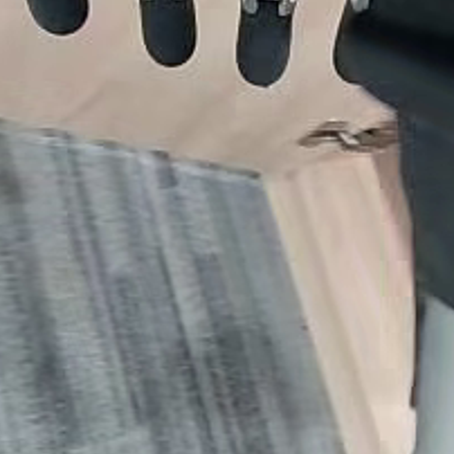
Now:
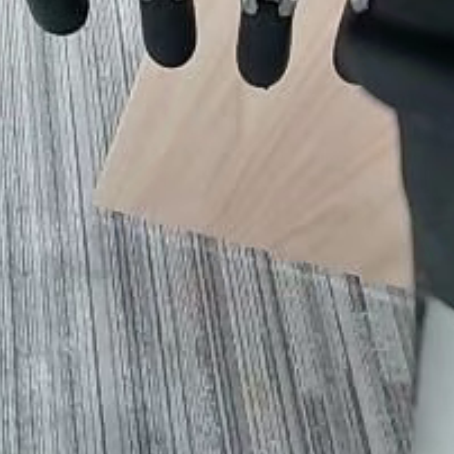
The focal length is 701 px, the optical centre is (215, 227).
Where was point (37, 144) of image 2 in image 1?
out of view
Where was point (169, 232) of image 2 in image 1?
out of view
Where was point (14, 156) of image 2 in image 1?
out of view
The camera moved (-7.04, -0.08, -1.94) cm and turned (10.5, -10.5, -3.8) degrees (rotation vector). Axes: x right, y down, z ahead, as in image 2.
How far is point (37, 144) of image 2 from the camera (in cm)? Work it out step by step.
In image 1: out of view, so can't triangulate
Depth: about 69.4 cm
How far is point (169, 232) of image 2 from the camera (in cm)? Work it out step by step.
In image 1: out of view, so can't triangulate
Depth: about 70.1 cm
